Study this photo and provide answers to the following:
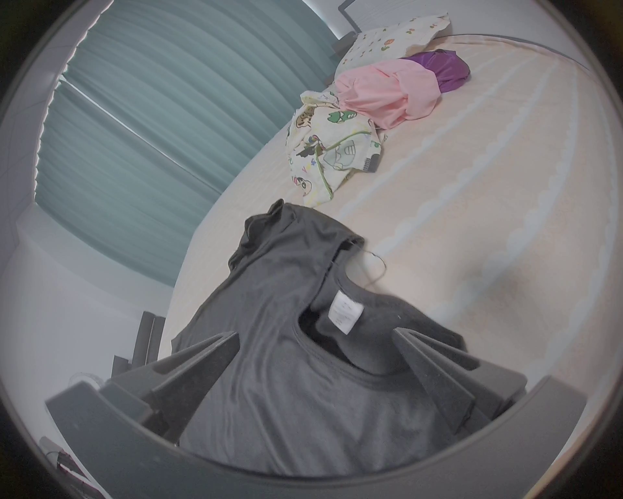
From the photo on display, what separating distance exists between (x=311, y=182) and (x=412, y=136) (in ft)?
0.552

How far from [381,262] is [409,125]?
0.234 metres

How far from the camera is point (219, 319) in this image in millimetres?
278

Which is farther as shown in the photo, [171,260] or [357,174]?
[171,260]

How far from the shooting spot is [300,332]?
134mm

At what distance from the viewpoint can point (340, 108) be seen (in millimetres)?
233

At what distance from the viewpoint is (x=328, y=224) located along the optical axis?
198 mm

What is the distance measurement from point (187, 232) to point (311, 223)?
195.0 cm

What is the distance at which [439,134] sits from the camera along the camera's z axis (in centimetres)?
16.0

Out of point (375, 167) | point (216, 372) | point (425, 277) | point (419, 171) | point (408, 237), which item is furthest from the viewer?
point (375, 167)

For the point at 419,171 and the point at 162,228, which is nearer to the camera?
the point at 419,171

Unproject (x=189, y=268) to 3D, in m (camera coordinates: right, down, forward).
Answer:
(-0.608, 0.093, 0.725)

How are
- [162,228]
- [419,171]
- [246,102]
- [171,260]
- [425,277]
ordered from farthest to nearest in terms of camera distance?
[171,260] → [162,228] → [246,102] → [419,171] → [425,277]

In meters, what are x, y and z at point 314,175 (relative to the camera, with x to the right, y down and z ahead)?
(0.005, -0.111, 0.240)

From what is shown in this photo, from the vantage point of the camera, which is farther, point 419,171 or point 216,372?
point 419,171

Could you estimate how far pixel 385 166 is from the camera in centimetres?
19.8

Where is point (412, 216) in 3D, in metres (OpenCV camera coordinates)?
(0.098, -0.032, 0.146)

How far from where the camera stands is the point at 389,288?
0.132 m

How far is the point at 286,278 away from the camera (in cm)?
21.0

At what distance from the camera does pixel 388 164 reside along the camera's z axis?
0.644 ft

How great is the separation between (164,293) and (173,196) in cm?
142.6

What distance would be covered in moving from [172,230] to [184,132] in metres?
1.033

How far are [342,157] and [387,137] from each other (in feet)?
0.306
